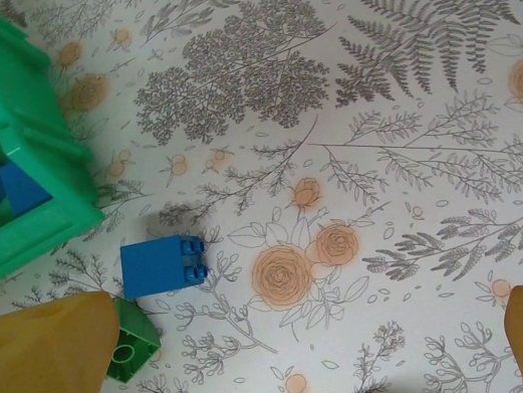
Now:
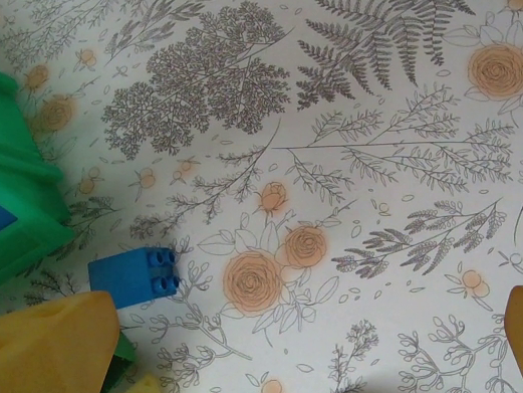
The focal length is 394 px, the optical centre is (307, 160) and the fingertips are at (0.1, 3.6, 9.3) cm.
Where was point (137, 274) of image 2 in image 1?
[168, 261]
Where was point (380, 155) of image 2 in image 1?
[417, 158]
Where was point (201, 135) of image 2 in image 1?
[236, 125]
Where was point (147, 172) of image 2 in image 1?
[179, 159]
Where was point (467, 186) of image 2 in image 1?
[502, 196]
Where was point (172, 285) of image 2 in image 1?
[202, 275]
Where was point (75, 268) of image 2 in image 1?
[102, 251]
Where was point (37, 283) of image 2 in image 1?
[63, 263]
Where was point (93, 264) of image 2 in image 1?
[125, 249]
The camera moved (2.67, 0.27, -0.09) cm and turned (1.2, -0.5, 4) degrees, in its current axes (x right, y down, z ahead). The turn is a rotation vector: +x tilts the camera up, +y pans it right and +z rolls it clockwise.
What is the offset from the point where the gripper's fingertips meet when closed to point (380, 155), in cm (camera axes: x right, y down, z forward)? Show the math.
Same point in image 1: (417, 158)
Lens distortion: small
With the camera's turn undone = (417, 158) rotated by (-1.2, 0.5, -4) degrees = (421, 158)
Shift in x = 421 − 380 = 41 px
Pixels from centre = 421 − 307 = 114 px
Depth = (focal length × move right − pixels from centre × move ahead) / shift = (394 × 2.67 − 114 × (-0.09)) / 41 = (1051.98 − (-10.26)) / 41 = 1062.24 / 41 = 25.9 cm
Right of the camera = (x − centre x) × depth / focal length = (380 − 307) × 25.9 / 394 = 4.8 cm
Down from the camera = (y − centre y) × depth / focal length = (155 − 160) × 25.9 / 394 = -0.3 cm
Offset = (right, down, depth) − fingertips = (4.8, -0.3, 25.9) − (0.1, 3.6, 9.3) = (4.7, -3.9, 16.6) cm
Between the fingers? no
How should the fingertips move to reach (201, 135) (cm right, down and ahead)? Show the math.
Same point in image 1: (236, 125)
Lens distortion: small
With the camera's turn undone = (236, 125) rotated by (-1.2, 0.5, -4) degrees = (238, 138)
Shift in x = 238 − 201 = 37 px
Pixels from centre = 238 − 307 = -69 px
Depth = (focal length × move right − pixels from centre × move ahead) / shift = (394 × 2.67 − (-69) × (-0.09)) / 37 = (1051.98 − 6.21) / 37 = 1045.77 / 37 = 28.3 cm
Right of the camera = (x − centre x) × depth / focal length = (201 − 307) × 28.3 / 394 = -7.6 cm
Down from the camera = (y − centre y) × depth / focal length = (135 − 160) × 28.3 / 394 = -1.8 cm
Offset = (right, down, depth) − fingertips = (-7.6, -1.8, 28.3) − (0.1, 3.6, 9.3) = (-7.7, -5.4, 19.0) cm
Between the fingers? no
